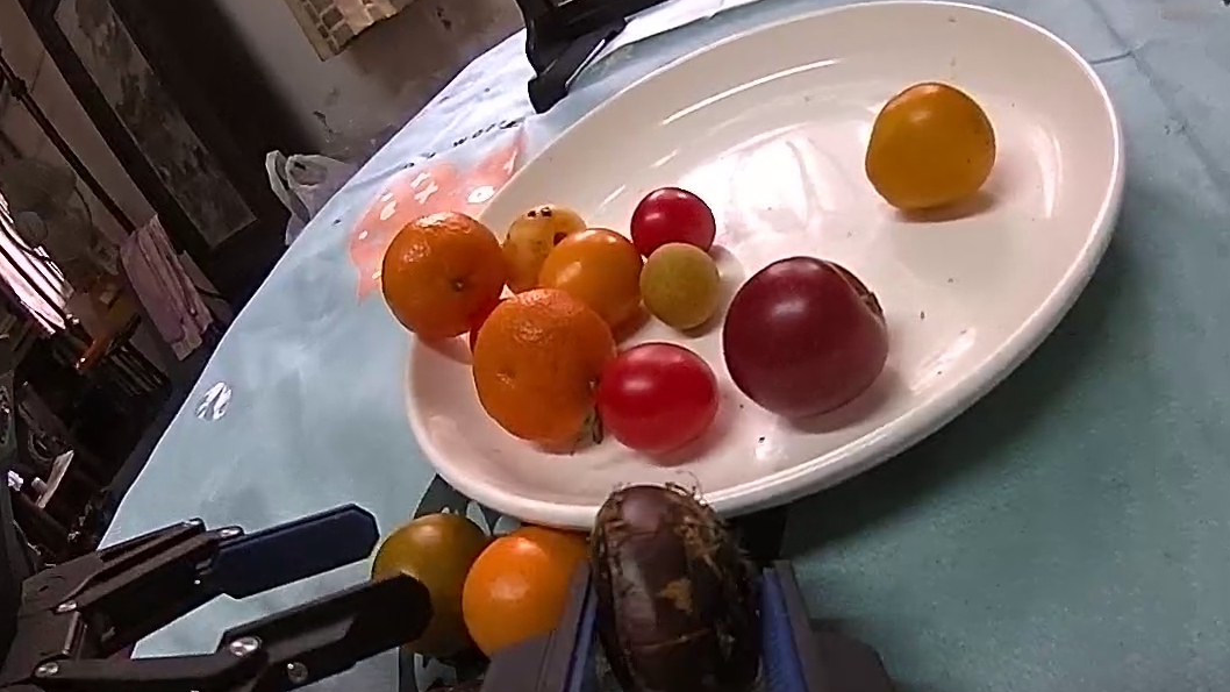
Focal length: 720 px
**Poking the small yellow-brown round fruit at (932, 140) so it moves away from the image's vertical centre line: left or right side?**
left

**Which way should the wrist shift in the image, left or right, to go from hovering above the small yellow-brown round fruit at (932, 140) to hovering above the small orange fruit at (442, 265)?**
left

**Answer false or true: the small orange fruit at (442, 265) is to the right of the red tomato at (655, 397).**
false

